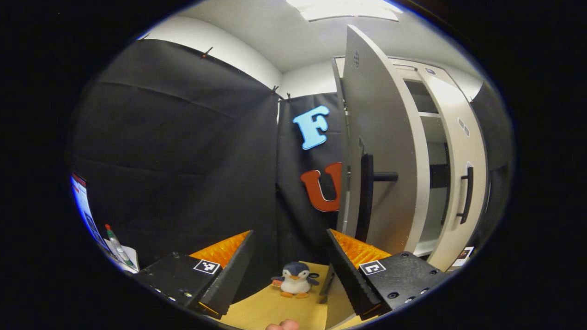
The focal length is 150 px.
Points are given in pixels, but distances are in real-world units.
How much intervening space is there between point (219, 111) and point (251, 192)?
535 mm

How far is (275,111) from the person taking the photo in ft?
3.557

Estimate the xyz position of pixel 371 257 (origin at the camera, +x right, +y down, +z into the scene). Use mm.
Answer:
(57, 77, 78)

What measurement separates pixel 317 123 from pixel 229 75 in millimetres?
696

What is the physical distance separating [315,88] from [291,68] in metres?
0.646

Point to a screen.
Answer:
(82, 206)

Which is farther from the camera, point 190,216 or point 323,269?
point 323,269

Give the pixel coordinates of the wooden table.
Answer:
(274, 307)

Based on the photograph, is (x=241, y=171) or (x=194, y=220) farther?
(x=241, y=171)

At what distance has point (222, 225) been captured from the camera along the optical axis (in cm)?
62.5

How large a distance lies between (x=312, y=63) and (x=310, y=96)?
3.479 feet

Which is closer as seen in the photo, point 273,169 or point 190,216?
point 190,216

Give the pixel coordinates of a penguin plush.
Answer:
[295,284]

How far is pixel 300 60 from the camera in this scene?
1521 millimetres

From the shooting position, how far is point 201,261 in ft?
0.205

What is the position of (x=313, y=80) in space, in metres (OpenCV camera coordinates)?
(0.243, -1.177, 1.549)

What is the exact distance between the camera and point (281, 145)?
3.594ft

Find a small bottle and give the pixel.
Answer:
(114, 239)

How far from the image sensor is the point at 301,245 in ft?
3.118

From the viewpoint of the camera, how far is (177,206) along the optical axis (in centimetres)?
44.7

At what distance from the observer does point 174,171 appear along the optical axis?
0.453m
